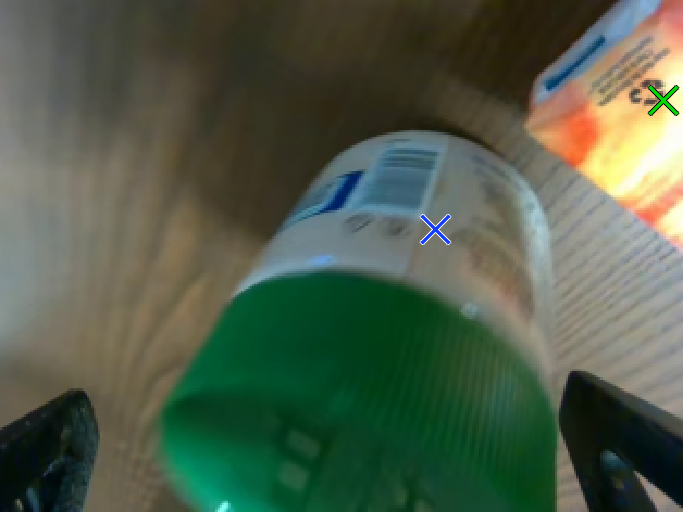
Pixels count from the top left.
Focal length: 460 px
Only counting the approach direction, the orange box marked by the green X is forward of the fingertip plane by 0.010 m.
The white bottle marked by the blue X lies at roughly 0.087 m from the camera.
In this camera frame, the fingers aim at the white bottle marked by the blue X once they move up.
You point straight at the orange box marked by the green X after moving 0.059 m to the right and 0.063 m up.
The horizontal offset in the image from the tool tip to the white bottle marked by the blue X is 0.023 m to the right.
